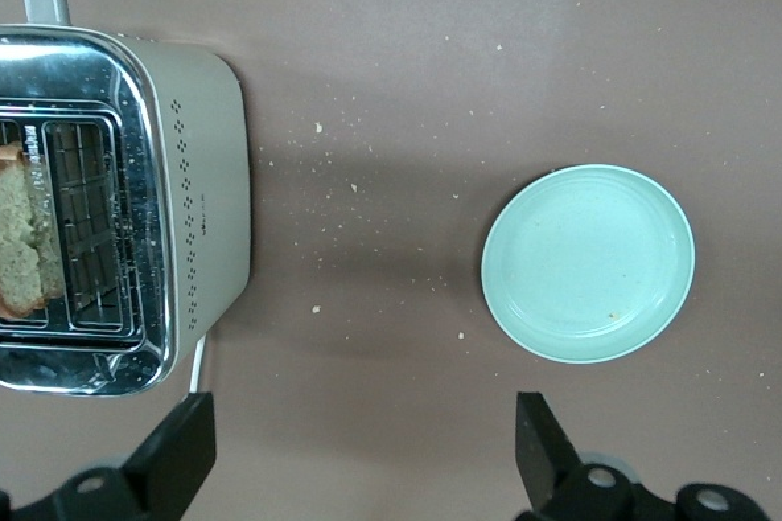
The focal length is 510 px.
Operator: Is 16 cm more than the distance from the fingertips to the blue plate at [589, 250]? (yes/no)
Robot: No.
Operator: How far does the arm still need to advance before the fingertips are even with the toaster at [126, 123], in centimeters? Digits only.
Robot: 15.1
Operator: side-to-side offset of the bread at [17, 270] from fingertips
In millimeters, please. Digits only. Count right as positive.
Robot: -225
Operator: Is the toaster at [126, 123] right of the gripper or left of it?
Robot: left
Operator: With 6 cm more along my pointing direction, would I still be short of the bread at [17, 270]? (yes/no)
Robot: Yes.
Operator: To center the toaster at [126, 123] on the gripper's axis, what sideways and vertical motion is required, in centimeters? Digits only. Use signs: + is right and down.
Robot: [-15.4, -10.1]
